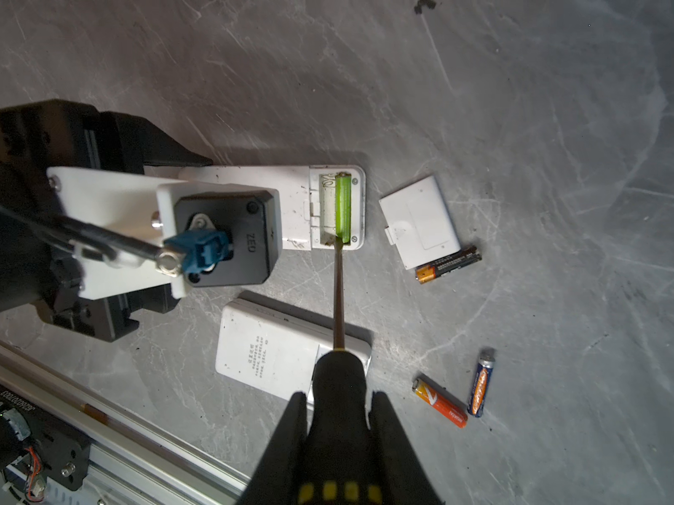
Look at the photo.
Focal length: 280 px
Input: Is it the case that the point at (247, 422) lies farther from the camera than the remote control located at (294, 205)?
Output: Yes.
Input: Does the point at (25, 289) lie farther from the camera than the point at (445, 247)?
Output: No.
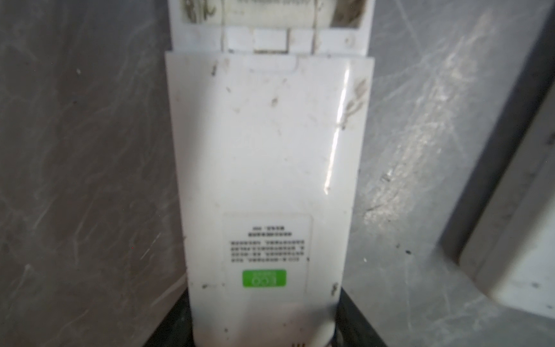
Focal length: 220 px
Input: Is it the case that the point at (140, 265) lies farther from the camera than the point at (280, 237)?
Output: Yes.
